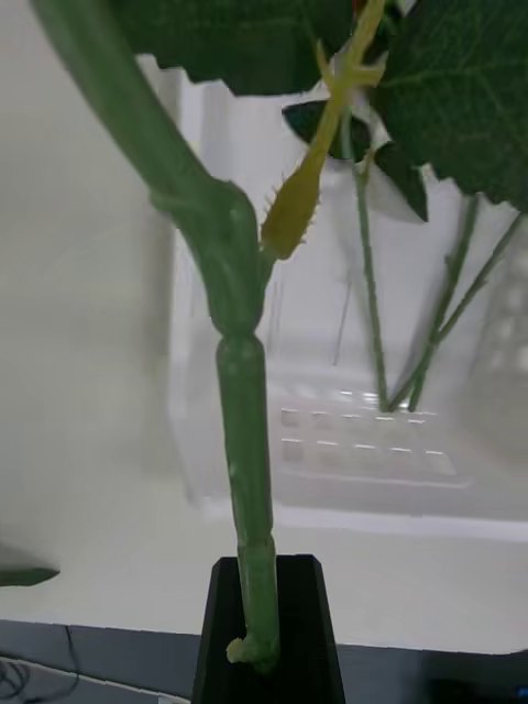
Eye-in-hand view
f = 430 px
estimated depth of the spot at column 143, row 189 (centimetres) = 29
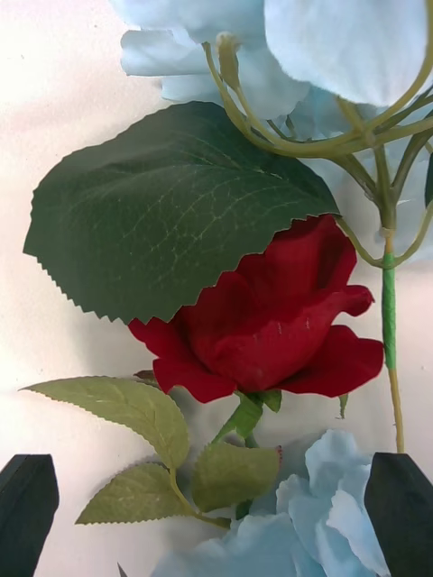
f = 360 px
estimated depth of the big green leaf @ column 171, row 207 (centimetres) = 9
